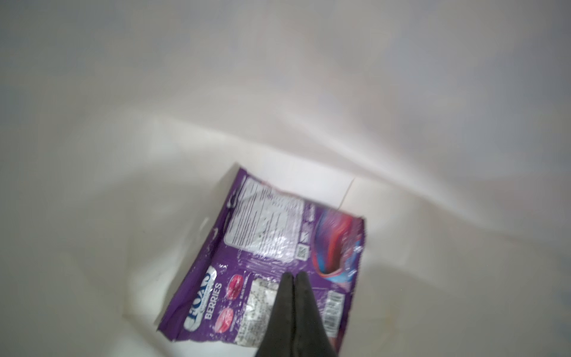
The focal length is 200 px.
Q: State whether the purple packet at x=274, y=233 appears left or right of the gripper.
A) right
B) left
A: B) left
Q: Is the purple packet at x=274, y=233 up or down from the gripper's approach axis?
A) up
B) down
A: B) down
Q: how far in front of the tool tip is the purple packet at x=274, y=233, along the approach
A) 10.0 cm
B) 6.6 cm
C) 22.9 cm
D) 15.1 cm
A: A) 10.0 cm
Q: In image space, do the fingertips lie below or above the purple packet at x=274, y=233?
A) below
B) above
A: A) below
